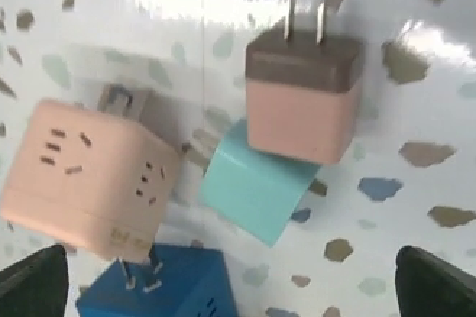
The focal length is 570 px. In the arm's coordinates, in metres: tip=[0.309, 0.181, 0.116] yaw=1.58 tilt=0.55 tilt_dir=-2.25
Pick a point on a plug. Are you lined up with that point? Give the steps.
Plug: pixel (303, 74)
Spot straight below the gripper: (328, 135)
Gap right in the picture: about -0.012 m
Gap up in the picture: about 0.022 m
Picture right, in the arm's axes = (cos(yaw), sin(yaw)) = (cos(1.58), sin(1.58)) = (-0.009, 1.000)
Picture up, in the arm's axes = (-sin(yaw), cos(yaw)) = (-1.000, -0.009)
Move = gap right * picture right + gap up * picture up = -0.012 * (-0.009, 1.000) + 0.022 * (-1.000, -0.009) = (-0.022, -0.012) m
Target = tip + move = (0.309, 0.181) + (-0.022, -0.012) = (0.287, 0.169) m
Length of the move = sqrt((-0.022)^2 + (-0.012)^2) = 0.025 m
Lined up (within 0.02 m)? 0.025 >= 0.02, so no
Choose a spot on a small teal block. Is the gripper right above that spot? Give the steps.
Small teal block: pixel (255, 187)
Spot straight below the gripper: (328, 135)
Gap right in the picture: about -0.030 m
Gap up in the picture: about -0.031 m
Picture right, in the arm's axes = (cos(yaw), sin(yaw)) = (cos(1.58), sin(1.58)) = (-0.009, 1.000)
Picture up, in the arm's axes = (-sin(yaw), cos(yaw)) = (-1.000, -0.009)
Move = gap right * picture right + gap up * picture up = -0.030 * (-0.009, 1.000) + (-0.031) * (-1.000, -0.009) = (0.031, -0.030) m
Target = tip + move = (0.309, 0.181) + (0.031, -0.030) = (0.340, 0.151) m
Length of the move = sqrt(0.031^2 + (-0.030)^2) = 0.043 m
Lined up (within 0.02 m)? 0.043 >= 0.02, so no
